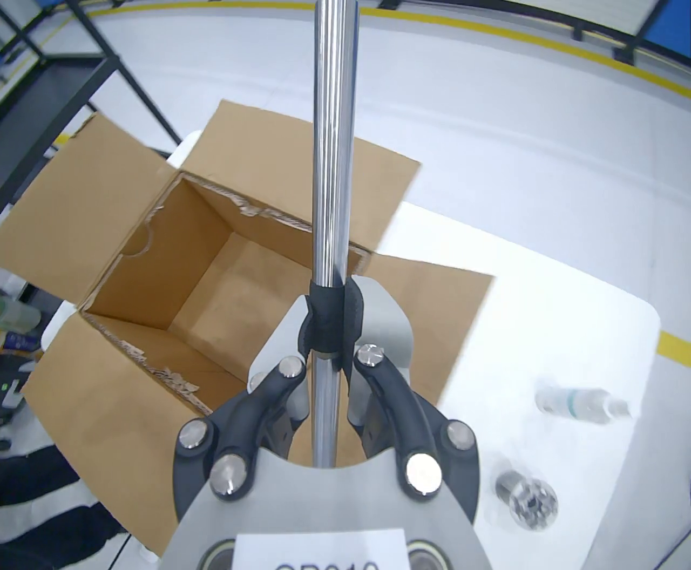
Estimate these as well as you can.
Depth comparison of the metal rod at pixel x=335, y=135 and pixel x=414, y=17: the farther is pixel x=414, y=17.
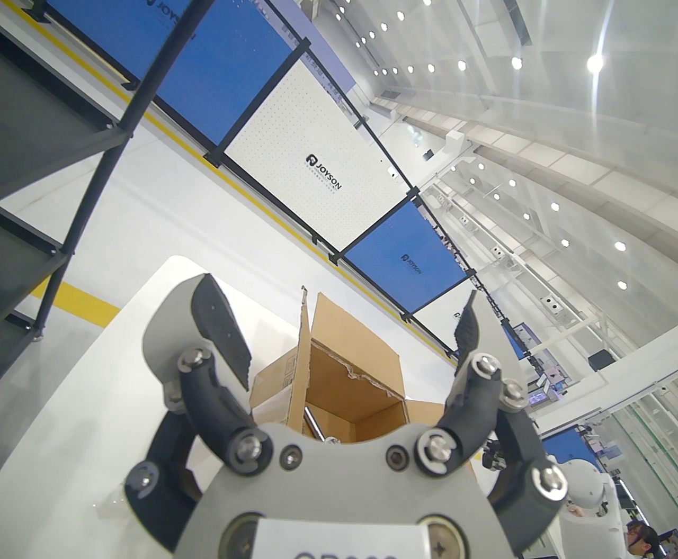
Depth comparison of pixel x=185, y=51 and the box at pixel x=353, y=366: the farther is pixel x=185, y=51.
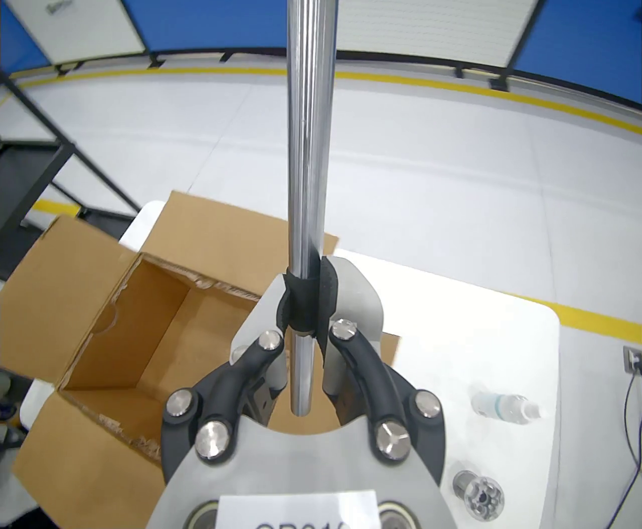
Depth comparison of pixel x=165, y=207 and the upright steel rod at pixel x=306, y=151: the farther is pixel x=165, y=207.
